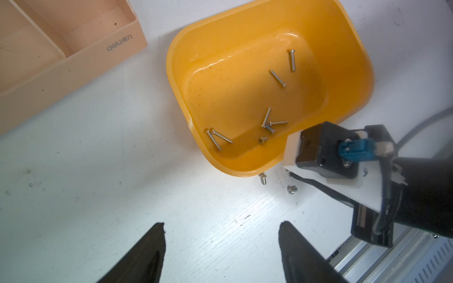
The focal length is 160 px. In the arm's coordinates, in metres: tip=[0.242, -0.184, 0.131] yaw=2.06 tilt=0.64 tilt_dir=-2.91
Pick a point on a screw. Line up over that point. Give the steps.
Screw: at (274, 75)
Spot straight below the gripper: (207, 192)
Gap right in the image ≈ 0.102 m
Gap up in the image ≈ 0.164 m
Image right, in the arm's axes = (cos(yaw), sin(yaw)) = (cos(2.06), sin(2.06)) = (-0.470, 0.883)
Image up, in the arm's axes = (-sin(yaw), cos(yaw)) = (-0.883, -0.470)
Move = gap right * image right + gap up * image up = 0.102 * (-0.470, 0.883) + 0.164 * (-0.883, -0.470) = (-0.193, 0.013) m
Target = tip + move = (0.242, -0.184) + (-0.193, 0.013) = (0.049, -0.171) m
Distance to move = sqrt((-0.193)^2 + 0.013^2) = 0.193 m
Already lined up (within 0.02 m)? 0.193 >= 0.02, so no
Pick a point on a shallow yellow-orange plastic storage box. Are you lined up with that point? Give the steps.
Shallow yellow-orange plastic storage box: at (224, 53)
Spot straight below the gripper: (207, 192)
Gap right in the image ≈ 0.022 m
Gap up in the image ≈ 0.186 m
Image right, in the arm's axes = (cos(yaw), sin(yaw)) = (cos(2.06), sin(2.06)) = (-0.470, 0.883)
Image up, in the arm's axes = (-sin(yaw), cos(yaw)) = (-0.883, -0.470)
Move = gap right * image right + gap up * image up = 0.022 * (-0.470, 0.883) + 0.186 * (-0.883, -0.470) = (-0.175, -0.068) m
Target = tip + move = (0.242, -0.184) + (-0.175, -0.068) = (0.067, -0.252) m
Distance to move = sqrt((-0.175)^2 + (-0.068)^2) = 0.188 m
Lined up (within 0.02 m)? 0.188 >= 0.02, so no
